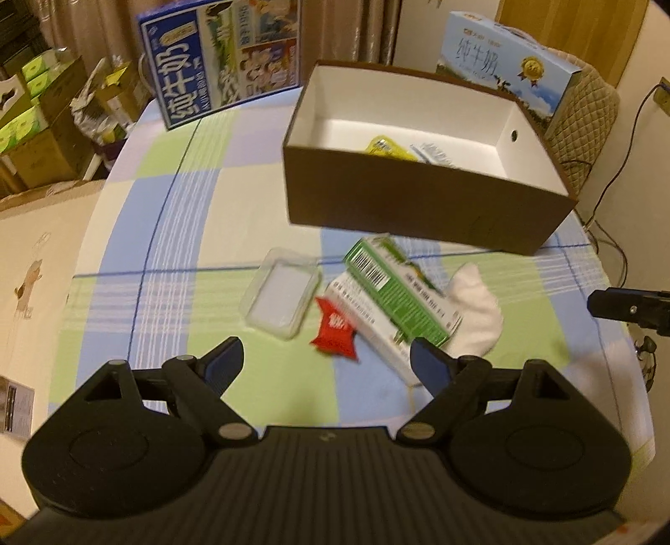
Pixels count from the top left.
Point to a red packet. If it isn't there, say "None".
x=336, y=329
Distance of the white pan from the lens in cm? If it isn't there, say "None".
None
